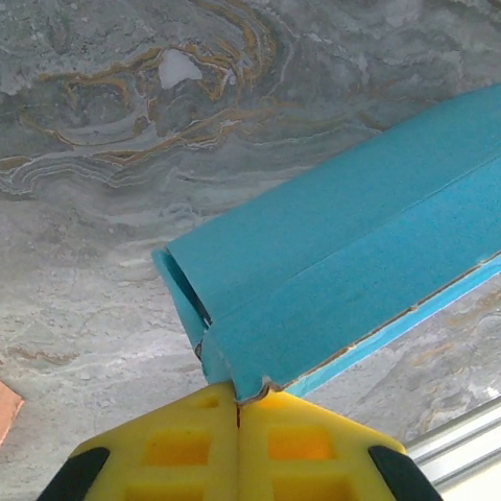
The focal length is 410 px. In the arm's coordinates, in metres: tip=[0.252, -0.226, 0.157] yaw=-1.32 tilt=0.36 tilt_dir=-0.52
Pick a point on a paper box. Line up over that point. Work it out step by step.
Paper box: at (299, 282)
Spot straight below the gripper: (171, 266)
Offset right in the image ≈ 0.018 m
Offset up in the image ≈ 0.025 m, ignoring height (the point only appears below the landing spot because of the viewpoint)
Image right, in the arm's axes = (cos(yaw), sin(yaw)) = (cos(-1.32), sin(-1.32)) = (0.248, -0.969)
Image up, in the arm's axes = (-sin(yaw), cos(yaw)) = (0.969, 0.248)
Move = offset right × image right + offset up × image up = 0.018 × (0.248, -0.969) + 0.025 × (0.969, 0.248) = (0.029, -0.011) m
Target = tip + move = (0.252, -0.226) + (0.029, -0.011) = (0.281, -0.237) m
Distance to move = √(0.029² + (-0.011)²) = 0.031 m
Lined up before the move (within 0.02 m)? 0.031 ≥ 0.02, so no
